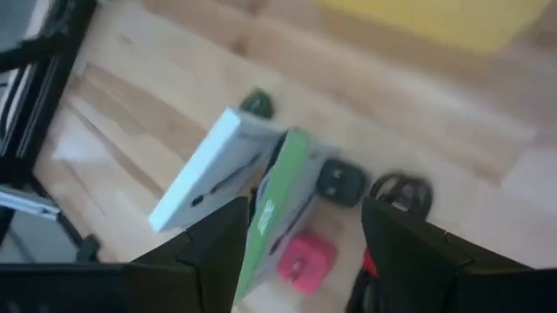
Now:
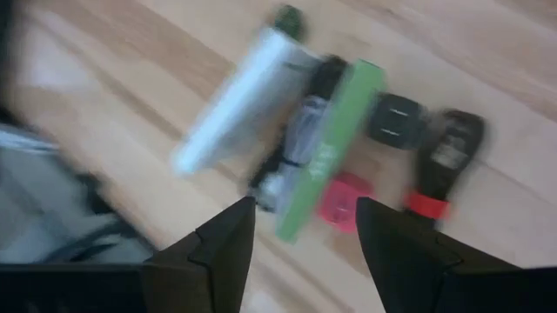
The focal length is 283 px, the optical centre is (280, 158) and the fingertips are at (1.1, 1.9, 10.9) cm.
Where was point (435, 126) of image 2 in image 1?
[383, 186]
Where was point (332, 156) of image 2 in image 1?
[273, 210]
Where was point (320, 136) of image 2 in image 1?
[266, 193]
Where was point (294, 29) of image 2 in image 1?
[261, 108]
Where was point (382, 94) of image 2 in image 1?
[330, 158]
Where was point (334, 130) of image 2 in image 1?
[274, 188]
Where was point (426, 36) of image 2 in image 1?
[372, 113]
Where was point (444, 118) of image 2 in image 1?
[388, 178]
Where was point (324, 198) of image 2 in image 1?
[283, 256]
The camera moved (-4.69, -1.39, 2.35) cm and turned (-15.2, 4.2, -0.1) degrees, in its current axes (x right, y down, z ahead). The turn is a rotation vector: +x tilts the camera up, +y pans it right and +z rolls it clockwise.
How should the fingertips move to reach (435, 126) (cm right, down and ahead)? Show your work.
In image 1: (383, 186)
Lens distortion: small
Without the rotation = (383, 186) rotated by (15.2, -4.2, 0.1) degrees = (361, 111)
Shift in x = 361 - 435 = -74 px
Pixels from centre = 361 - 280 = 81 px
Depth = (focal length × move right - pixels from centre × move ahead) / shift = (283 × (-4.69) - 81 × 2.35) / (-74) = (-1327.27 - 190.35) / (-74) = -1517.62 / (-74) = 20.5 cm
Right of the camera ≈ 11.4 cm
Down from the camera ≈ -2.3 cm
From the fingertips = (right, down, depth) - fingertips = (11.4, -2.3, 20.5) - (1.1, 1.9, 10.9) = (10.3, -4.2, 9.6) cm
Between the fingers? no
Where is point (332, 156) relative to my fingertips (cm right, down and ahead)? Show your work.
In image 1: (273, 210)
Lens distortion: small
Without the rotation = (273, 210) rotated by (15.2, -4.2, 0.1) degrees = (252, 134)
Shift in x = 252 - 332 = -80 px
Pixels from centre = 252 - 280 = -28 px
Depth = (focal length × move right - pixels from centre × move ahead) / shift = (283 × (-4.69) - (-28) × 2.35) / (-80) = (-1327.27 - (-65.8)) / (-80) = -1261.47 / (-80) = 15.8 cm
Right of the camera = (x - centre x) × depth / focal length = (332 - 280) × 15.8 / 283 = 2.9 cm
Down from the camera = (y - centre y) × depth / focal length = (156 - 158) × 15.8 / 283 = -0.1 cm
From the fingertips = (right, down, depth) - fingertips = (2.9, -0.1, 15.8) - (1.1, 1.9, 10.9) = (1.8, -2.0, 4.9) cm
Between the fingers? no
